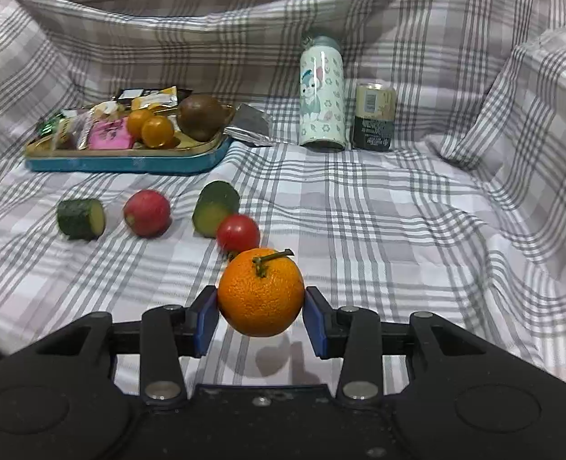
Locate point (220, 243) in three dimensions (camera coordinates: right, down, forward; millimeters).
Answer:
(-48, 10, 257)

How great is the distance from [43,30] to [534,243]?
818mm

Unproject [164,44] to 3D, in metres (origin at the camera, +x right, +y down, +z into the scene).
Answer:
(-0.190, -0.300, 0.464)

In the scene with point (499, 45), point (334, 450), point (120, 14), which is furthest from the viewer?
point (120, 14)

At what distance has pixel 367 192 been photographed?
0.358 metres

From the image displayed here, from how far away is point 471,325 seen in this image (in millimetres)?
208

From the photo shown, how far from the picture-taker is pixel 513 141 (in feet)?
1.105

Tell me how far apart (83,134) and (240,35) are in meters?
0.270

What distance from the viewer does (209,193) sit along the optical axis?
11.17 inches

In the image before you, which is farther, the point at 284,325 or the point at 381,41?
the point at 381,41

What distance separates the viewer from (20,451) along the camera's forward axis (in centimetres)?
3.2

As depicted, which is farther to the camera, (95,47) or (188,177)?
(95,47)

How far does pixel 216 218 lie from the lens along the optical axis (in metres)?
0.272

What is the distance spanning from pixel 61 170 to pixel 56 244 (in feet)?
0.563

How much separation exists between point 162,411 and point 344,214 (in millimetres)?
285

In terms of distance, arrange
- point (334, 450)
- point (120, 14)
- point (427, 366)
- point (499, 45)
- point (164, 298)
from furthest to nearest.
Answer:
point (120, 14), point (499, 45), point (164, 298), point (427, 366), point (334, 450)

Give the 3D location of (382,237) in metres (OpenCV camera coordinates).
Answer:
(0.089, 0.007, 0.293)

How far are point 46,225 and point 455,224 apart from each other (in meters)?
0.403

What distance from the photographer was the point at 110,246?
10.40 inches

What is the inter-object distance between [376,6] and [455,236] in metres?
0.349

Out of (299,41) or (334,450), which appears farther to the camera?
(299,41)

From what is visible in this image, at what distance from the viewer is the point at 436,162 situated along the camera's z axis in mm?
414

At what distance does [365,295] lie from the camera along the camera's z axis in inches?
9.30
